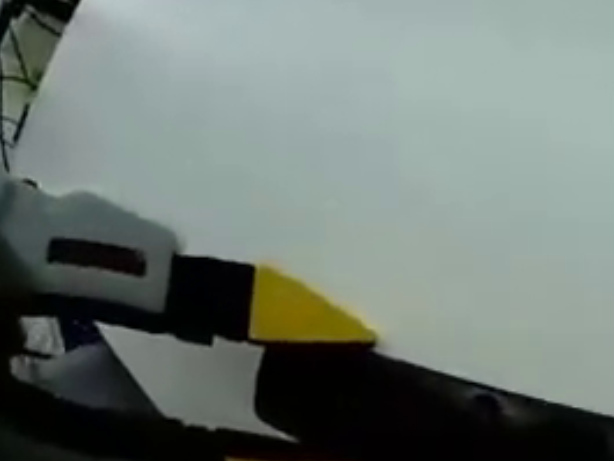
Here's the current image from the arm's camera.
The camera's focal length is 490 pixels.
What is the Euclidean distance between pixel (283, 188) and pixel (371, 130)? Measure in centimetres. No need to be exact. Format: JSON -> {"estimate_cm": 5}
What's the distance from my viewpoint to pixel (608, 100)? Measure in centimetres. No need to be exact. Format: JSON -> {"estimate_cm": 12}
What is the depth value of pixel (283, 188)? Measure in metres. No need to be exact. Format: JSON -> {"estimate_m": 0.20}
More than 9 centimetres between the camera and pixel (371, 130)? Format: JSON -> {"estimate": true}
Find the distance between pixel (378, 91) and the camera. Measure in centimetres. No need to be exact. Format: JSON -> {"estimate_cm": 18}
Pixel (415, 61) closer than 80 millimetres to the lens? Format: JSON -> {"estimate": false}
